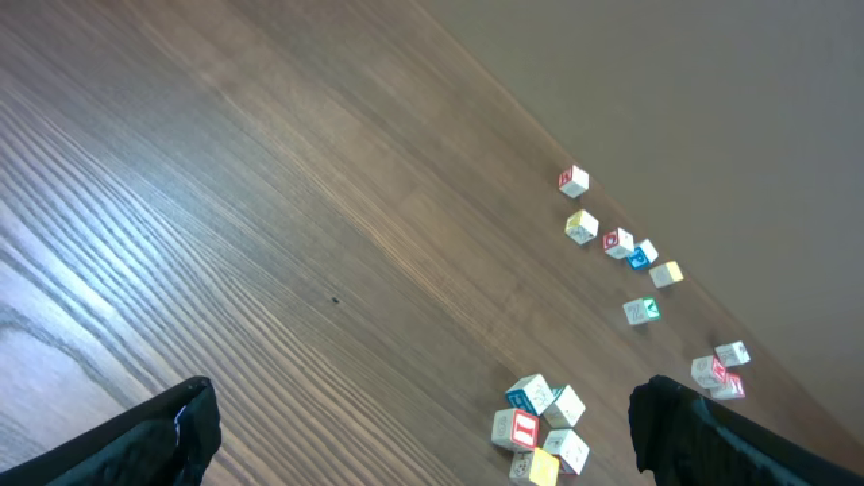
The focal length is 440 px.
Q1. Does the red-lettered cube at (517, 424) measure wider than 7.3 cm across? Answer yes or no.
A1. no

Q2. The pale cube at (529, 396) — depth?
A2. It's roughly 41.8 cm from the lens.

